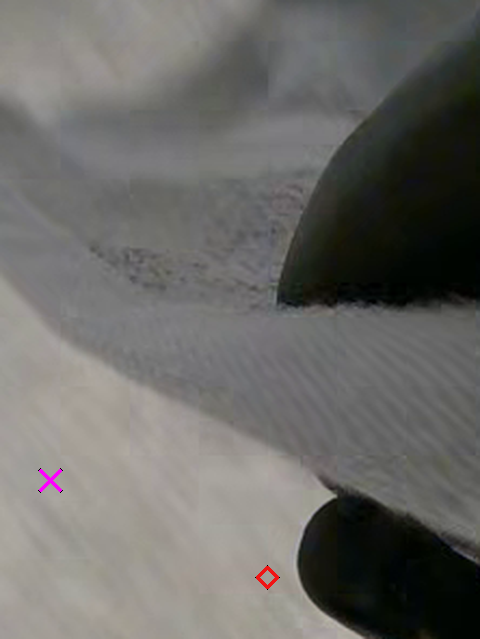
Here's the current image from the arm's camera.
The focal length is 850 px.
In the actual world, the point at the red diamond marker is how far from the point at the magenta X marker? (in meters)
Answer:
0.153 m.
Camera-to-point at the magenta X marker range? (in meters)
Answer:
0.536 m.
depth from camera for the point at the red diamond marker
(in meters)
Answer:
0.537 m.
